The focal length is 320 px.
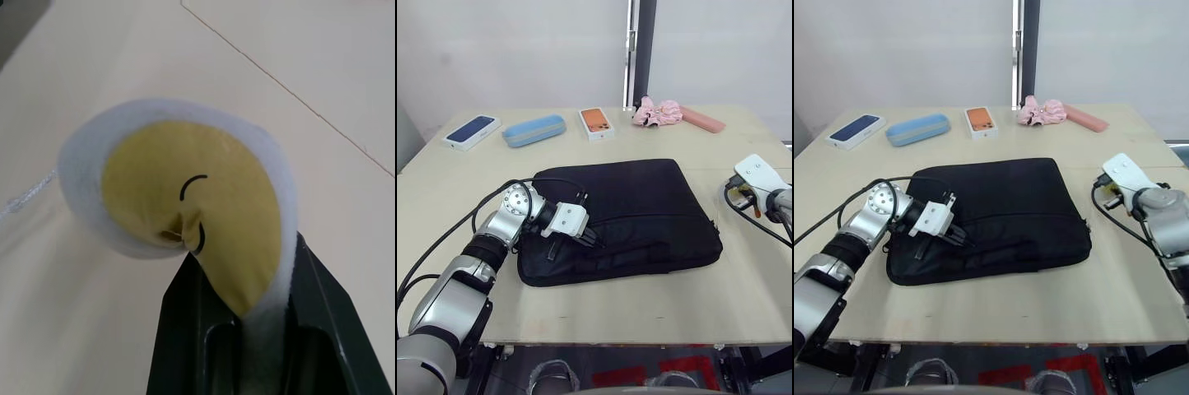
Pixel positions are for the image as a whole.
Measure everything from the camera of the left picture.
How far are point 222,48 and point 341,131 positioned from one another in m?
0.096

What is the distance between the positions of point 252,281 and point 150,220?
0.081 ft

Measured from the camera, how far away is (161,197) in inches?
2.58

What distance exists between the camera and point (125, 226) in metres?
0.075

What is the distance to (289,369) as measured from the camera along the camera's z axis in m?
0.060

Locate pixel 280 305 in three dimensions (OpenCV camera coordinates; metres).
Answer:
(0.016, 0.020, 0.060)

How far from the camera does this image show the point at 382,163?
221mm

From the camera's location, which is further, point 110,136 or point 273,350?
point 110,136

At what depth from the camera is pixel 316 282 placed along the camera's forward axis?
0.062 meters

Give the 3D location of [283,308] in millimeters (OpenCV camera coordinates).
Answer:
(16, 21, 60)

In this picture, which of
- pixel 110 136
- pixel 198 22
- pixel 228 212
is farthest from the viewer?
pixel 198 22

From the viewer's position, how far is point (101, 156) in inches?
3.31

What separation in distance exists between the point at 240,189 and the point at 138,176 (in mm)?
22

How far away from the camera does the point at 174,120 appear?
0.068 metres

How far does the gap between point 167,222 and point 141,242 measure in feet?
0.067

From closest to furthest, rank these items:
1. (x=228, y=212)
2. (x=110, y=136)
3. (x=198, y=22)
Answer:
(x=228, y=212) → (x=110, y=136) → (x=198, y=22)

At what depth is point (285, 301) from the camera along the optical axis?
6.0 cm

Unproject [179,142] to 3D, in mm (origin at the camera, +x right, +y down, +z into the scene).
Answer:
(-4, -11, 66)

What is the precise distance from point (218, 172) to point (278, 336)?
1.31 inches

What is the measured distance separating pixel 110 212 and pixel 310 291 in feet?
0.155

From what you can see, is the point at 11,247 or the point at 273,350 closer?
the point at 273,350

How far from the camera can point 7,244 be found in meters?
0.102
